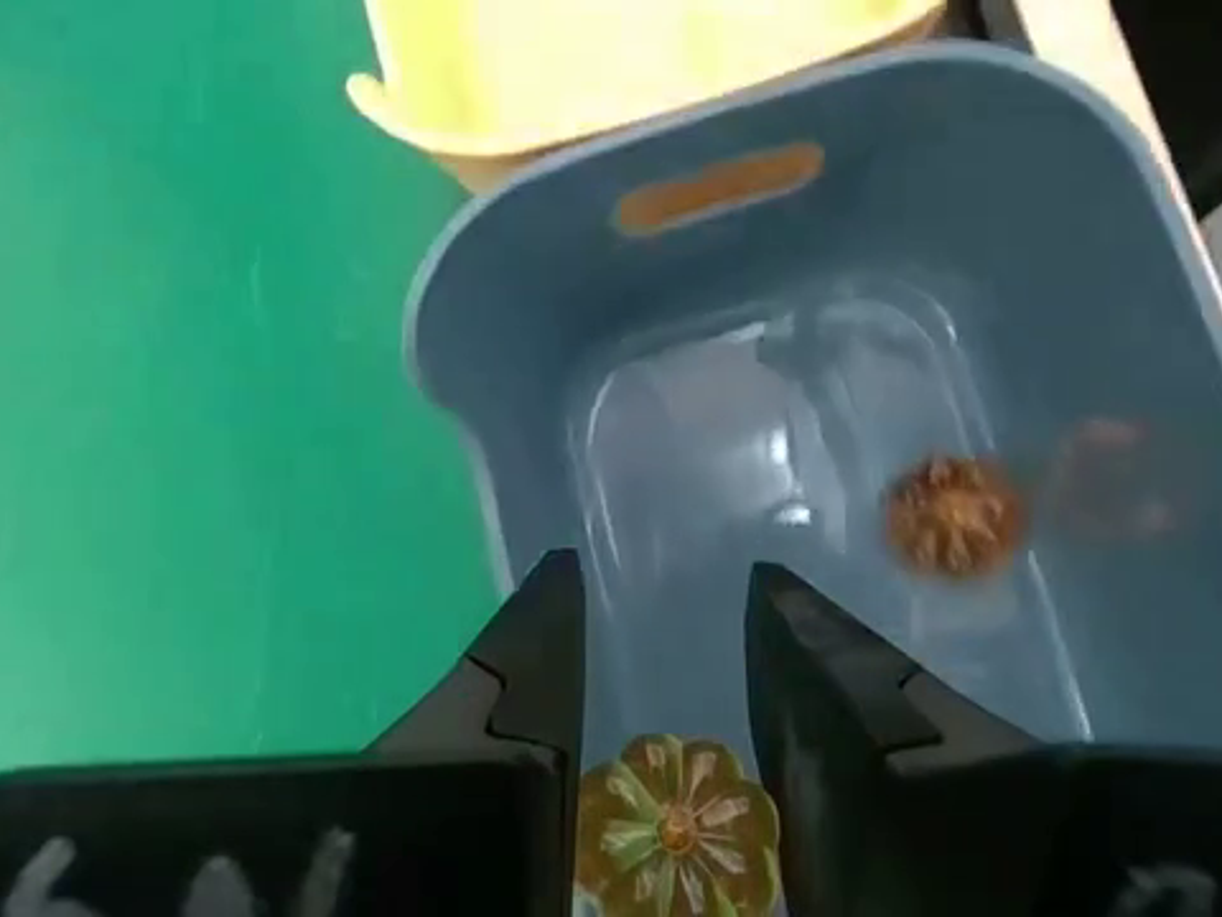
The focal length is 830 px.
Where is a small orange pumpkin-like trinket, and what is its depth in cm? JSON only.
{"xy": [950, 500], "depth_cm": 16.0}
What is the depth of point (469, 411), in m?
0.141
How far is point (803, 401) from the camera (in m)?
0.171
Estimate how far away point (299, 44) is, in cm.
21.1
